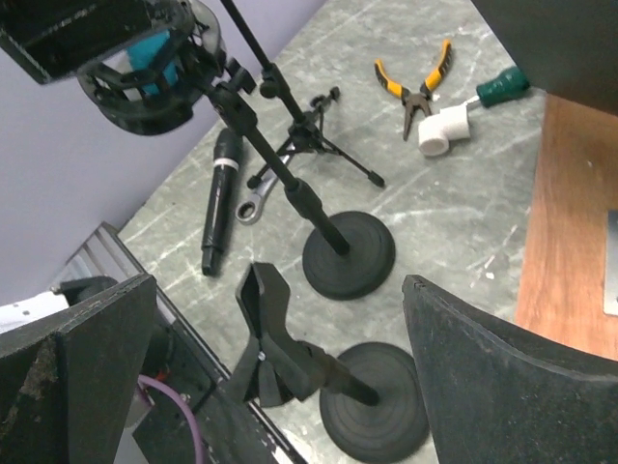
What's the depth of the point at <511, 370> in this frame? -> 0.075 m.
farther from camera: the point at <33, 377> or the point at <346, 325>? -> The point at <346, 325>.
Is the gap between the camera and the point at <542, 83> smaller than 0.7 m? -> Yes.
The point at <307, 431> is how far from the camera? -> 0.419 m.
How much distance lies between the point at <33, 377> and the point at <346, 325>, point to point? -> 0.395 m.
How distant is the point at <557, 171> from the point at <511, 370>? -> 0.423 m.
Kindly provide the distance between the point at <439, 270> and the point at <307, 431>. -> 0.213 m.
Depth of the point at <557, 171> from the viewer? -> 0.430 m.
